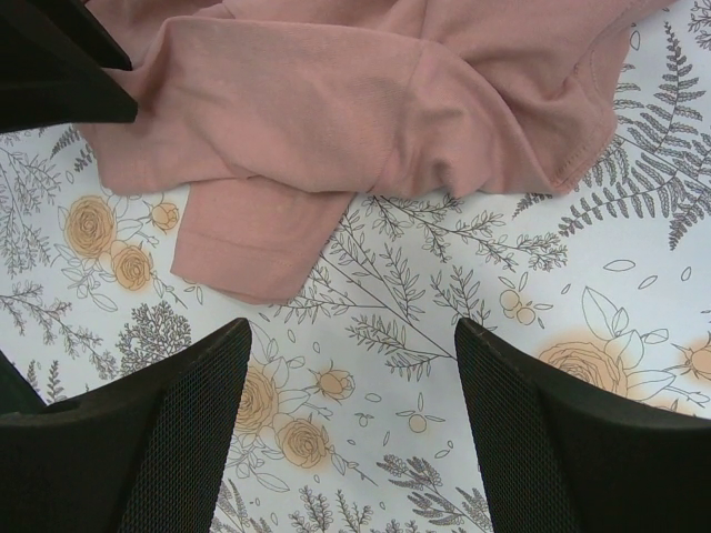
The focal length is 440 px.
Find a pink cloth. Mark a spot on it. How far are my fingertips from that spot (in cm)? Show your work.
Where the fingertips would meet: pixel (351, 327), depth ≈ 14.9 cm
Pink cloth: pixel (287, 108), depth ≈ 20.7 cm
Ahead = object depth - fingertip depth = 20.7 - 14.9 = 5.8 cm
Right of the fingertips ≈ -3.1 cm
Down from the fingertips ≈ -9.7 cm
Total distance = √(ahead² + right² + down²) = √(5.8² + (-3.1)² + (-9.7)²) = 11.7 cm
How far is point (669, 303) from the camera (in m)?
0.189
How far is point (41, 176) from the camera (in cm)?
28.2
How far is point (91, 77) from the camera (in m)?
0.179
